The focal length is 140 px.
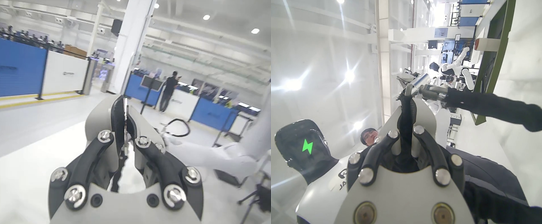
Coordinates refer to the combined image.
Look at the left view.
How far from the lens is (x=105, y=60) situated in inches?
178.07

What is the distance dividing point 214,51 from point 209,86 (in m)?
1.410

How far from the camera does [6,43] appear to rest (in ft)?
5.759

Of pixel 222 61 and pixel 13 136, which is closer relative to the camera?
pixel 13 136

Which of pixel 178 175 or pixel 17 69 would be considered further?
pixel 17 69

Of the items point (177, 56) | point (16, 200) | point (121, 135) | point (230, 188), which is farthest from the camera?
point (177, 56)

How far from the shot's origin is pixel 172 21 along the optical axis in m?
4.744

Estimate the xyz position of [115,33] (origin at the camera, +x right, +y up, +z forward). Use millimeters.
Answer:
(-662, 2645, 4374)

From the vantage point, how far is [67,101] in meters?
3.015

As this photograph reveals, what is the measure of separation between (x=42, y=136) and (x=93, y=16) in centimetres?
540.4

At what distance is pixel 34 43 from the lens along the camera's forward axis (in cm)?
231.0

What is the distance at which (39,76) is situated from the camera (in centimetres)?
246.7

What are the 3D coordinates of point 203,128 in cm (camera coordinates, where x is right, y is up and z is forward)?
(227.2, -54.0, 465.3)

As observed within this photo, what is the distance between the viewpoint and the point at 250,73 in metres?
5.392

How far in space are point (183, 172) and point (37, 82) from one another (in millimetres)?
3190

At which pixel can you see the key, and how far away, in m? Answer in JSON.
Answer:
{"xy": [125, 125], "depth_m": 0.118}

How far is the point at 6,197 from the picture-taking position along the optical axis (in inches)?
12.30

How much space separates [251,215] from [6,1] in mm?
9496
